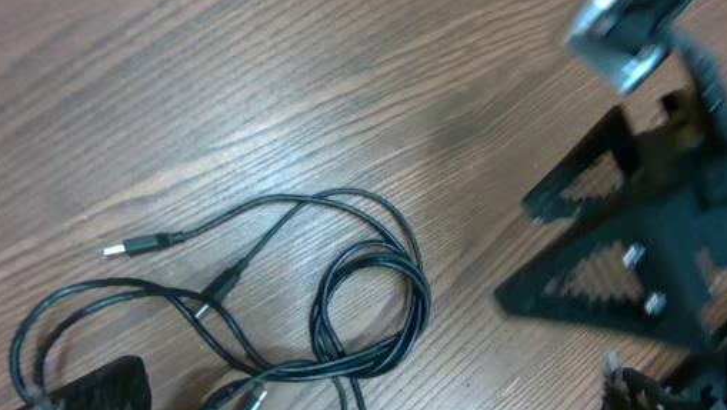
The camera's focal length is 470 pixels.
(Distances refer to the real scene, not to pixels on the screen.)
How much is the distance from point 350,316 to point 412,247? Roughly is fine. 71 millimetres
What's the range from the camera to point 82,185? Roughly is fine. 315 millimetres
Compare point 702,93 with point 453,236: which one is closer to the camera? Point 702,93
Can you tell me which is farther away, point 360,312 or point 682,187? Point 360,312
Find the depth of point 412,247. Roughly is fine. 360 millimetres
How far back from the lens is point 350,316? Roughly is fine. 342 millimetres
